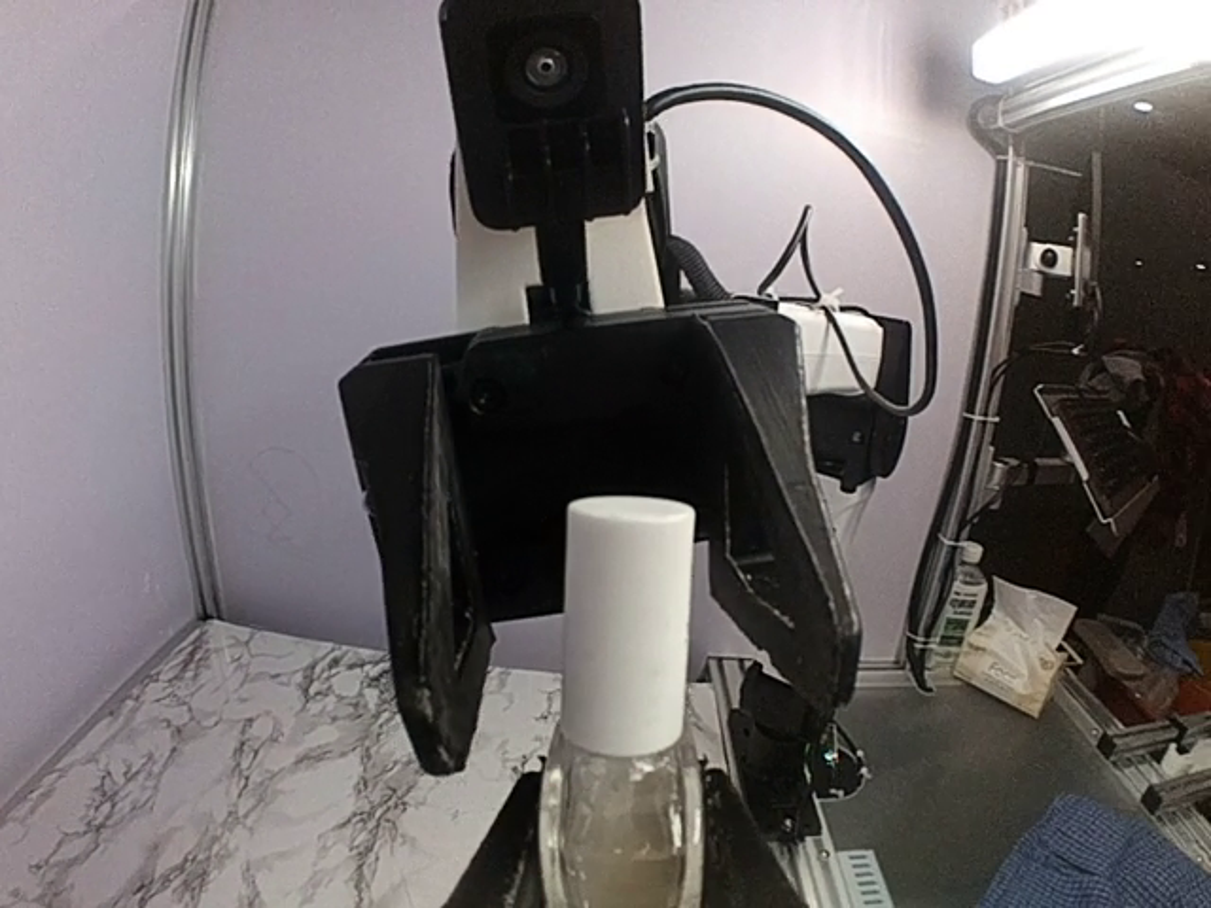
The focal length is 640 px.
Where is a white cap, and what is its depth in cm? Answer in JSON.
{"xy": [629, 576], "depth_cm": 7.3}
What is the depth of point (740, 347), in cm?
12.4
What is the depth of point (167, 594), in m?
0.719
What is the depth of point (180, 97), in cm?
58.7
